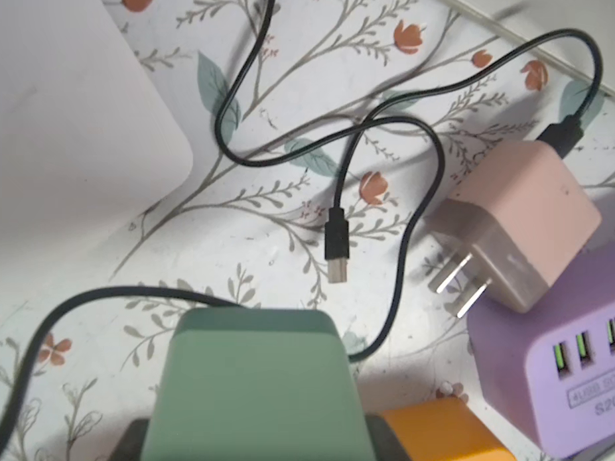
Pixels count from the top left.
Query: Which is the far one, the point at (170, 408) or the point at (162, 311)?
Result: point at (162, 311)
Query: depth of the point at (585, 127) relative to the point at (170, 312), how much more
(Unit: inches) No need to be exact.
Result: 1
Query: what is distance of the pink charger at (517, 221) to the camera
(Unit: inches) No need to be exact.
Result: 6
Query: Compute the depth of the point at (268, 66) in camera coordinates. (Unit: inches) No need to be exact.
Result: 6
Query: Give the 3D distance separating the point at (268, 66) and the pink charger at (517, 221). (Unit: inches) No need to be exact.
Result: 4
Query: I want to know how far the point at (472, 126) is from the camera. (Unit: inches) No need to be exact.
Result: 7
